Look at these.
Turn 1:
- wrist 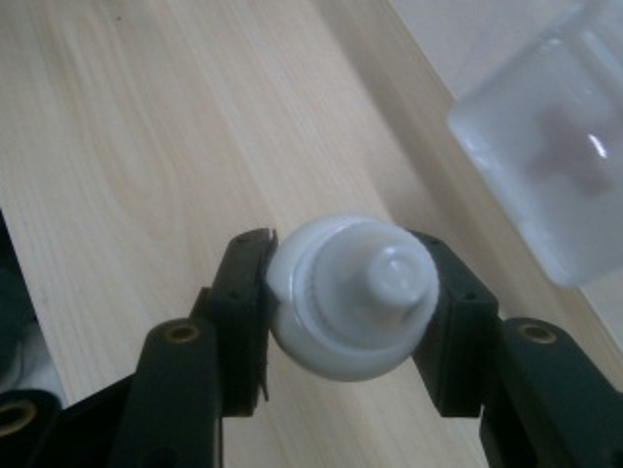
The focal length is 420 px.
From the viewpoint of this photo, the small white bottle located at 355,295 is 7.2 cm away.
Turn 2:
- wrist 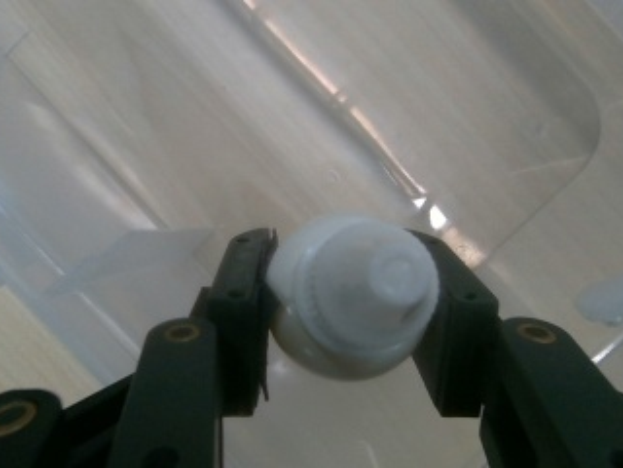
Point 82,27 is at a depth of 18.3 cm.
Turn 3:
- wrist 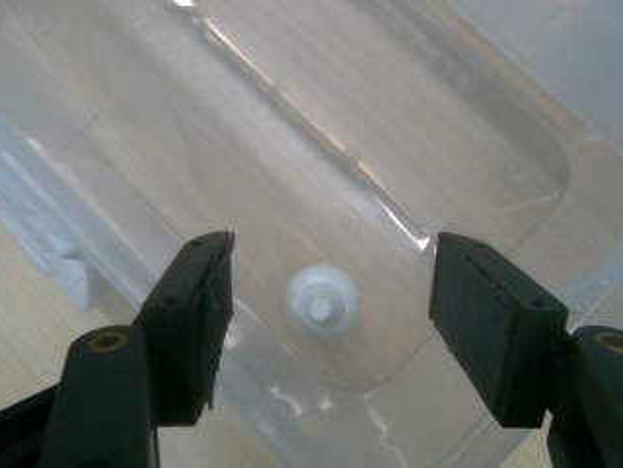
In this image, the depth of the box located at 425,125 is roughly 22.7 cm.
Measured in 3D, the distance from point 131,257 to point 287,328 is 9.2 cm.
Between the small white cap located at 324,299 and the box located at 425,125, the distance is 10.6 cm.
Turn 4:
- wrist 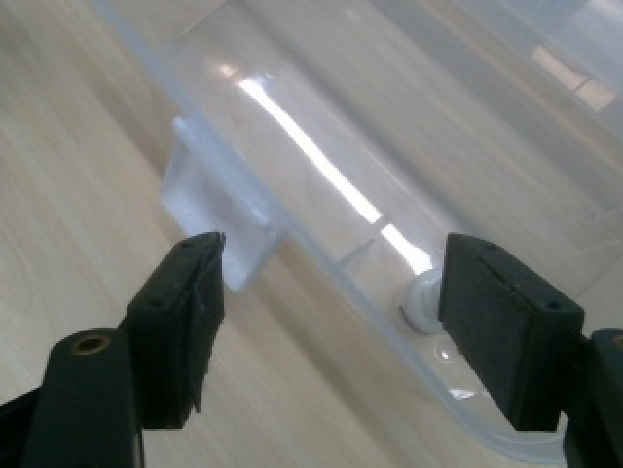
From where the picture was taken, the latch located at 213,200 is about 20.0 cm away.
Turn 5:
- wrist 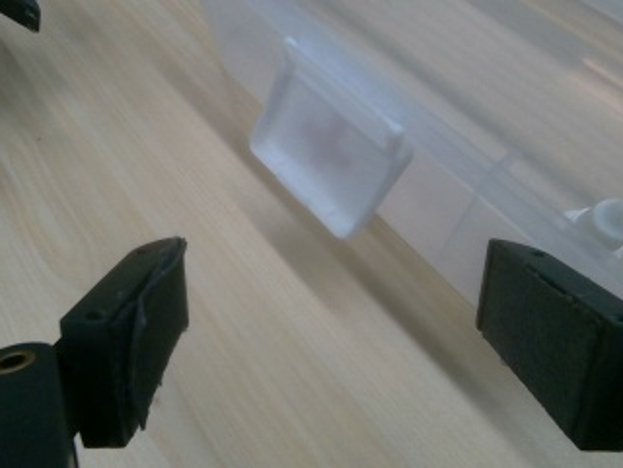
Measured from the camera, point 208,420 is 20.7 cm away.
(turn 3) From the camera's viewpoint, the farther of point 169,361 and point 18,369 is point 18,369.
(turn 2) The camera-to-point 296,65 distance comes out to 18.5 cm.
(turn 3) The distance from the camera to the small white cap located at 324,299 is 22.1 cm.
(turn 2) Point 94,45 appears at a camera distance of 18.3 cm.
